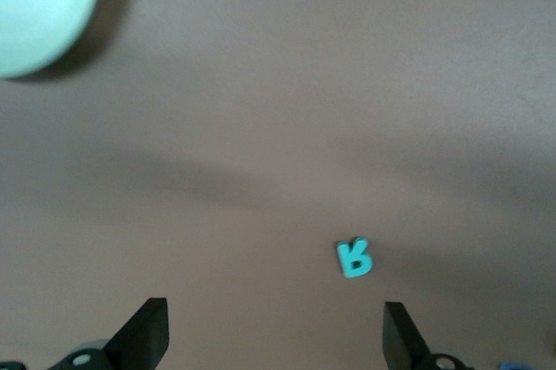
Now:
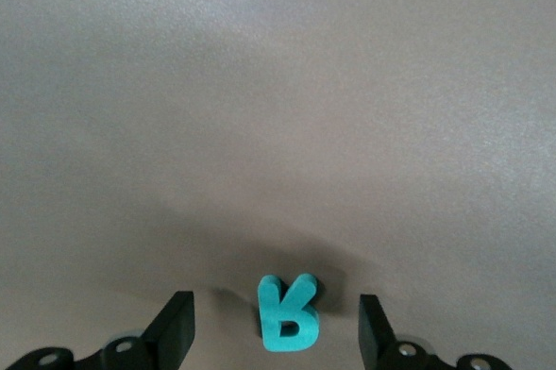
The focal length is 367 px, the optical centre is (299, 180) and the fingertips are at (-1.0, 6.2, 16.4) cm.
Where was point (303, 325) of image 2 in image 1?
[364, 261]
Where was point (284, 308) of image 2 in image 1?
[352, 256]
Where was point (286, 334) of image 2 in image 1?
[355, 267]
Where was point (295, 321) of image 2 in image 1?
[359, 260]
